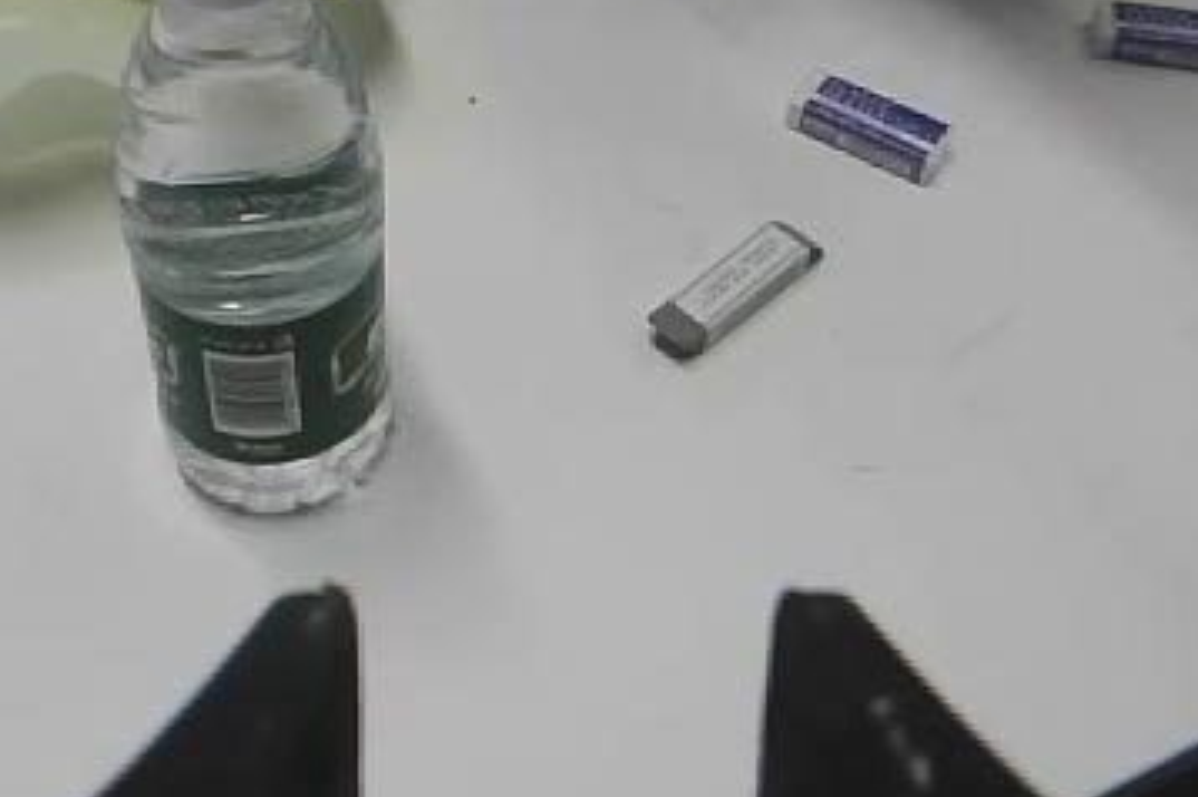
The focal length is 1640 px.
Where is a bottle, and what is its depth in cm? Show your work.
Location: (249, 152)
Endpoints: (118, 189), (378, 172)
Apparent size = sqrt((378 - 118)^2 + (189 - 172)^2) = 261 px
Physical size: about 5.5 cm
Depth = focal length * physical size / apparent size = 1640 * 5.5 / 261 = 34.6 cm
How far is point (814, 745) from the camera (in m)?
0.10
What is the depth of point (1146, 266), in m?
0.49
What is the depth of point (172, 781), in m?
0.09
